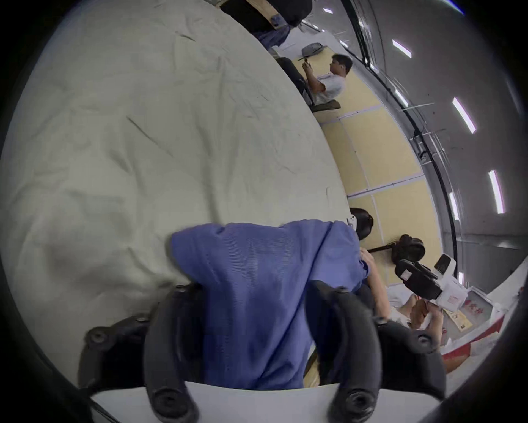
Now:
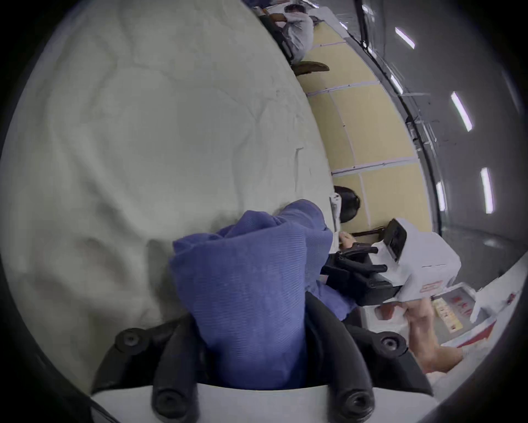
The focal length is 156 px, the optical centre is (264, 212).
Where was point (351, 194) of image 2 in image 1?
[365, 214]
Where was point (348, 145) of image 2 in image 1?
[360, 169]
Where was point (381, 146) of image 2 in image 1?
[389, 167]
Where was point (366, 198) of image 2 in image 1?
[379, 217]
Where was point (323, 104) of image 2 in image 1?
[336, 132]
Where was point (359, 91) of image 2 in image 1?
[367, 117]
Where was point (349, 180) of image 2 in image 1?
[363, 201]
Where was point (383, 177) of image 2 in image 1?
[393, 196]
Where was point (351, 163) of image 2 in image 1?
[364, 185]
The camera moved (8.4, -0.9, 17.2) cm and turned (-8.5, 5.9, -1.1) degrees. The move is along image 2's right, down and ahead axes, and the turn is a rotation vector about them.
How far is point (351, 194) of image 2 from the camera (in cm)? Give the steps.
In image 1: (365, 214)
Lens distortion: too large to triangulate
Depth by eye ≈ 109.6 cm
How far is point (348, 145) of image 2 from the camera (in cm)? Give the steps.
In image 1: (360, 169)
Lens distortion: too large to triangulate
Depth by eye ≈ 127.0 cm
